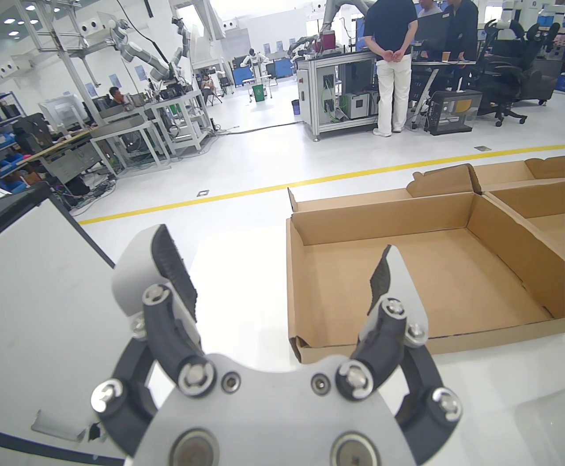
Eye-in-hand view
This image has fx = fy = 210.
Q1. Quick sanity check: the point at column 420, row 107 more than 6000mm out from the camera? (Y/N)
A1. N

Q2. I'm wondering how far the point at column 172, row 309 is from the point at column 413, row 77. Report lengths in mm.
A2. roughly 3848mm

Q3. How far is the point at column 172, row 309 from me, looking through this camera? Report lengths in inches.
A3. 3.2in.

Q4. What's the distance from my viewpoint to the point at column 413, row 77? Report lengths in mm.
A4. It's roughly 2660mm from the lens.

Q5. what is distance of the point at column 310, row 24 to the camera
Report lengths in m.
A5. Close to 4.168m.

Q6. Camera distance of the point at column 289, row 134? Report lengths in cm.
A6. 335.5cm.

